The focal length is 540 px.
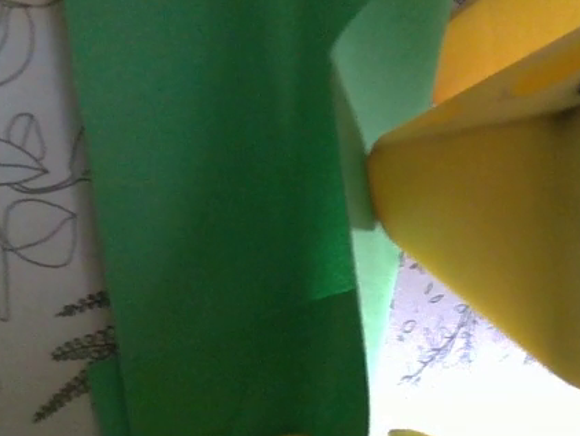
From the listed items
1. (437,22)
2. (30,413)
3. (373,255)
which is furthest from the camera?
(437,22)

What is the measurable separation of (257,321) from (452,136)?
0.163 ft

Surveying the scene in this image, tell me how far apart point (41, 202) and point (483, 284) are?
0.058 metres

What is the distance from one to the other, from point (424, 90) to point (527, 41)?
3.6cm

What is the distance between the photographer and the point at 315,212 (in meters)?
0.099

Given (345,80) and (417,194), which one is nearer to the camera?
(417,194)

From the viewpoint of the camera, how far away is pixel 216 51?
0.090 metres

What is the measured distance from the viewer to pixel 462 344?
0.477 ft

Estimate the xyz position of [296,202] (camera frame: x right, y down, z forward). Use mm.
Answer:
(1, -3, 98)

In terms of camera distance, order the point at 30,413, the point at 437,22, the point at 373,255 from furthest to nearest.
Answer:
the point at 437,22, the point at 373,255, the point at 30,413

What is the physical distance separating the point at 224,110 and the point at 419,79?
4.7 centimetres

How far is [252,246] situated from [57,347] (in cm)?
3.4

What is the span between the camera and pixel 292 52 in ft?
0.321

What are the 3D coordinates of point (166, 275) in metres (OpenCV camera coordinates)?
(-0.019, 0.009, 0.083)

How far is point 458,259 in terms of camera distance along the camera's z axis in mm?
68

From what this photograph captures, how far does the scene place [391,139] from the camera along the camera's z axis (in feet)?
0.243

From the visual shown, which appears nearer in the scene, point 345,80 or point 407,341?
point 345,80

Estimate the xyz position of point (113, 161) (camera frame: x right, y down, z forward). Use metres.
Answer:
(-0.025, -0.008, 0.079)

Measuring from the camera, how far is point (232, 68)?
92 mm

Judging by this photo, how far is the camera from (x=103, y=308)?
78 mm

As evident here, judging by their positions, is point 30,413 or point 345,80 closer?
point 30,413

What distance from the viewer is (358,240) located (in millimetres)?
87

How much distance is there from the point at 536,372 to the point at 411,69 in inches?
4.92
